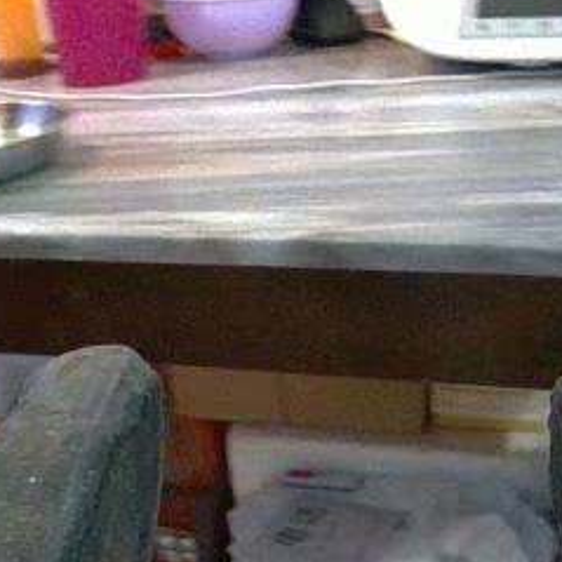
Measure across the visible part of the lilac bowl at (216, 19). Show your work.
True size ~ 12.2 cm
Edges: (165, 19), (290, 19)
Apparent size = 290 - 165 = 125 px
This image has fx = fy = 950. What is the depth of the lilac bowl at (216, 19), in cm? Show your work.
Distance = focal length * true size / apparent size = 950 * 12.2 / 125 = 92.7 cm
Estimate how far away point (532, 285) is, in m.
0.452
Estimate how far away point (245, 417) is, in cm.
110.4
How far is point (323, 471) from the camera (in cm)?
107.6
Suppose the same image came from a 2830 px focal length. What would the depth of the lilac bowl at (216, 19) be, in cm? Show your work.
Distance = focal length * true size / apparent size = 2830 * 12.2 / 125 = 276.2 cm
